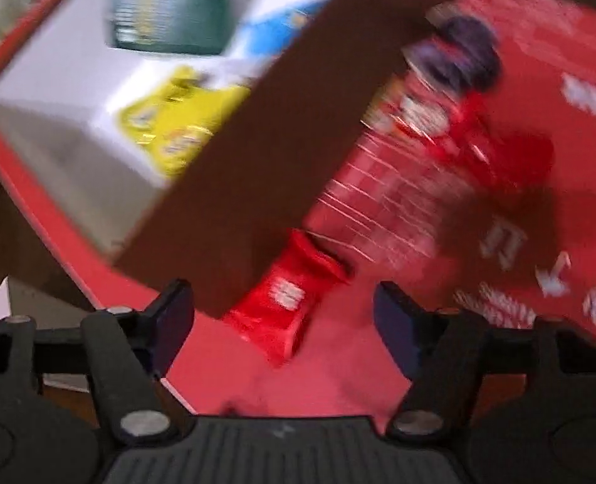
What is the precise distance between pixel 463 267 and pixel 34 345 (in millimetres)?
235

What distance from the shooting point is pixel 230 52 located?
0.379m

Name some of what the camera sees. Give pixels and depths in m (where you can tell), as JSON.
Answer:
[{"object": "open box", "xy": [292, 128], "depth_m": 0.235}, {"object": "red snack bag", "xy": [474, 140], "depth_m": 0.260}, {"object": "small red packet", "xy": [289, 300], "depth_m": 0.280}, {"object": "blue packet", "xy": [276, 31]}, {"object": "dark green carton", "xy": [173, 2], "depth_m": 0.346}, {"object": "yellow bag", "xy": [179, 121], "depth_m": 0.316}]

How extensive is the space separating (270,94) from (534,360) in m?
0.169

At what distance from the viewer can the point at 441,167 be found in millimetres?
287

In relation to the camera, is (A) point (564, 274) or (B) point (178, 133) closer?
(A) point (564, 274)

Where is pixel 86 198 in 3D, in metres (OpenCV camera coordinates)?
(-0.178, -0.033, 0.363)

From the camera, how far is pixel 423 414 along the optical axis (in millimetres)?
65

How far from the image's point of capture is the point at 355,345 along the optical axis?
26.8 centimetres

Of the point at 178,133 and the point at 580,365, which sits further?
the point at 178,133

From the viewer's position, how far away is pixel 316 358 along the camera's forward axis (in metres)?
0.273

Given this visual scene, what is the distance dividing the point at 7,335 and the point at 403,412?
73mm

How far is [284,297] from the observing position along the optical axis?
0.925 ft

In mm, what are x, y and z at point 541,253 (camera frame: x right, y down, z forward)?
(143, 11, 248)

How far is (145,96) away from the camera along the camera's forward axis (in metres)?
0.394

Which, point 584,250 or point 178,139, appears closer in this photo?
point 584,250

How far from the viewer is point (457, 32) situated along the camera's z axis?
0.273 meters

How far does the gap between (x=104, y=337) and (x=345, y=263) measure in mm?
210
